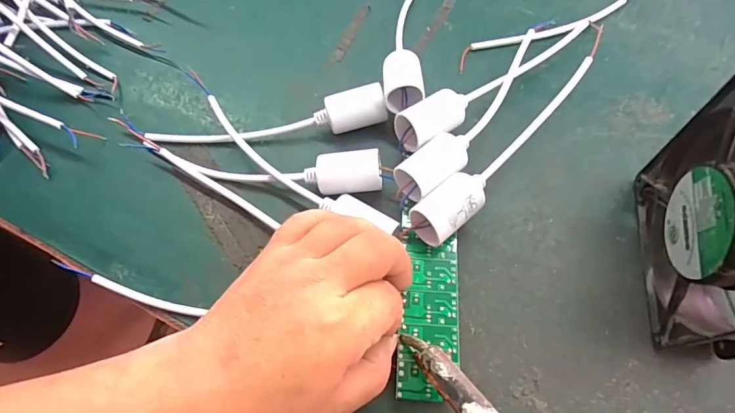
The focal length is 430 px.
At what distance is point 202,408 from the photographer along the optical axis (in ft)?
0.613

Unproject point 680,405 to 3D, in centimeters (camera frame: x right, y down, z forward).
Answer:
(18.1, 11.5, 25.1)

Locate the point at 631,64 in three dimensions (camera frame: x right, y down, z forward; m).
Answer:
(0.217, -0.117, 0.357)

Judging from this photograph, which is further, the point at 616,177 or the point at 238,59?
the point at 238,59

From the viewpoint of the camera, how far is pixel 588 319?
27.2 centimetres

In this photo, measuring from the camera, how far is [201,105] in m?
0.349

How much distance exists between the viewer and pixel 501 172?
12.60 inches

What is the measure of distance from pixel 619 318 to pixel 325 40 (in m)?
0.309

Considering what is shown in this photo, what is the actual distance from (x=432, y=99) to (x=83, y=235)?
0.263 meters

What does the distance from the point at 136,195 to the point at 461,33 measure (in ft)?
0.960

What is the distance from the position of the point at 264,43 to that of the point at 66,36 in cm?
17.2

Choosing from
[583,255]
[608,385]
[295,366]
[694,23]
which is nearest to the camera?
[295,366]

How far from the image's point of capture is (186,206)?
0.313m

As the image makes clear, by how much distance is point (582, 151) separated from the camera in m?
0.323

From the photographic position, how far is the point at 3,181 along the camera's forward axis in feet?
1.081

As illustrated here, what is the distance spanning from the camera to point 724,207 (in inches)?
8.36

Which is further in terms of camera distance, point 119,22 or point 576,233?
point 119,22

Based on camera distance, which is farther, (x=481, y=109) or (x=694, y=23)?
(x=694, y=23)

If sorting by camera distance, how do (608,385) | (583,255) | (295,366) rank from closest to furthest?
(295,366) < (608,385) < (583,255)

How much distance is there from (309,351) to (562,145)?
9.67 inches

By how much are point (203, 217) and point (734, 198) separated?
1.013 ft

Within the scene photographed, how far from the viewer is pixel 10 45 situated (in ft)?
1.167

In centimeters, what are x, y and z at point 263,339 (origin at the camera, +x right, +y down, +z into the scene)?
(-4.6, 5.9, 19.2)
